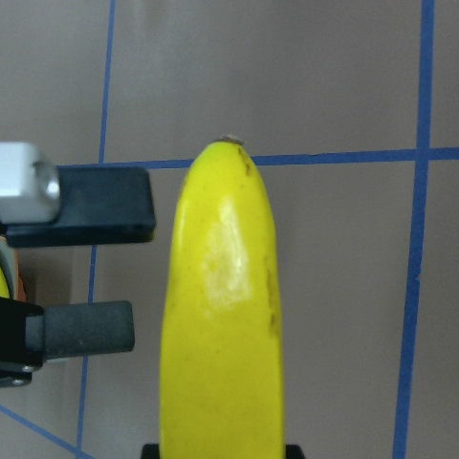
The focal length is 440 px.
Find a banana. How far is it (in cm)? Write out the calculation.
Position in the image: (222, 392)
Endpoints: (166, 299), (279, 299)
Span in pixels = 279 - 166 = 113 px
True span ≈ 3.4 cm
Depth = focal length · true span / span in pixels = 440 · 3.4 / 113 = 13.2 cm
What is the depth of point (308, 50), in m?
0.436
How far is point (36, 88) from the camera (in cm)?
72.4
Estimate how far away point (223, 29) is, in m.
0.500
